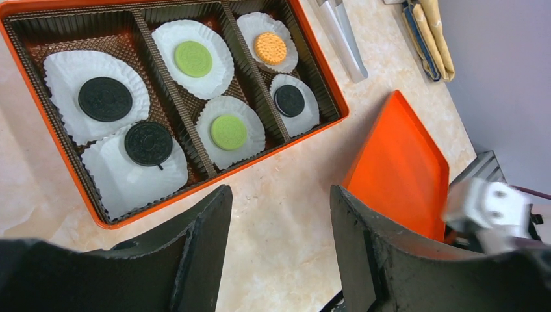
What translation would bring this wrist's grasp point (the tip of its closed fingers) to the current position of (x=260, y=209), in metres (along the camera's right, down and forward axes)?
(-0.025, 0.048, 0.207)

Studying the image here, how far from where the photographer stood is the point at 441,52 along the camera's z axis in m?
0.589

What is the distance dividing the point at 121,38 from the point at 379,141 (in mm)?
390

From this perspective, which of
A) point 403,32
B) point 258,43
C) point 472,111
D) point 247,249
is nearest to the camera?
point 247,249

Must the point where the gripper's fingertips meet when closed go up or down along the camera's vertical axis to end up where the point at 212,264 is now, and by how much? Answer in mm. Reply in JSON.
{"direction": "down", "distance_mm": 23}

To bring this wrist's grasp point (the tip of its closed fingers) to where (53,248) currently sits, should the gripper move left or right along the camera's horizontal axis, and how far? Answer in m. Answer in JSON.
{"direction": "left", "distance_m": 0.032}

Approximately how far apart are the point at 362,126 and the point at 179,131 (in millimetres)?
312

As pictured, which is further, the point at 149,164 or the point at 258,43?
the point at 258,43

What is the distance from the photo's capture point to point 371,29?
55.8 cm

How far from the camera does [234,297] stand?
31.7cm

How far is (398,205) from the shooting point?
451 millimetres

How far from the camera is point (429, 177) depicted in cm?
54.0

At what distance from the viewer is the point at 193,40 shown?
34.1cm

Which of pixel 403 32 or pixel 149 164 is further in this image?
pixel 403 32

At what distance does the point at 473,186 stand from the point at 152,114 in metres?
0.309

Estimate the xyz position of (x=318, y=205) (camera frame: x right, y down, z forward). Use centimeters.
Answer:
(5.4, 7.1, 40.3)

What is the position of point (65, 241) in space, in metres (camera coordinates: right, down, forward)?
(-0.194, 0.077, 0.252)

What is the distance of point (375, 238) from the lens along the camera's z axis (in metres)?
0.082

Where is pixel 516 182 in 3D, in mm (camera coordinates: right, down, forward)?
(599, 68, 704)

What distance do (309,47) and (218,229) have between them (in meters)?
0.343

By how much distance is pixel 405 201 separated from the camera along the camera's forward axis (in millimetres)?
467

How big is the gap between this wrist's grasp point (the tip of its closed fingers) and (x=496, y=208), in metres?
0.168

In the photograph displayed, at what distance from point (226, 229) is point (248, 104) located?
252 mm

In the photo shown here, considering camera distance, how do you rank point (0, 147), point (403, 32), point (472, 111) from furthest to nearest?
point (472, 111) > point (403, 32) > point (0, 147)

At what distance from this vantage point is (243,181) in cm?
35.2

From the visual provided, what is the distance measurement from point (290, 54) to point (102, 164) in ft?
0.927

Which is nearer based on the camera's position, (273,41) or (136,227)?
(136,227)
